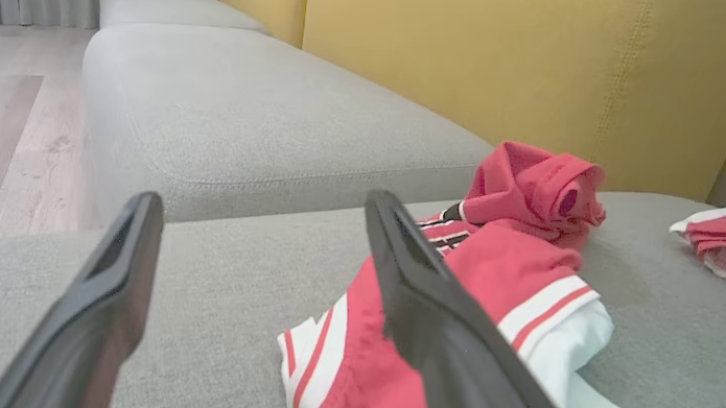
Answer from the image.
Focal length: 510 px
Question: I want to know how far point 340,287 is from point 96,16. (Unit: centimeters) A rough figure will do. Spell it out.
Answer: Three hundred forty-one centimetres.

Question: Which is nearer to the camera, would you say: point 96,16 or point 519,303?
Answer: Point 519,303.

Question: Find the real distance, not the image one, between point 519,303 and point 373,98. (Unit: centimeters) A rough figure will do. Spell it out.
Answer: Sixty-seven centimetres.

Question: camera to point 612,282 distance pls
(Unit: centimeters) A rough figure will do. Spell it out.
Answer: Forty-one centimetres.

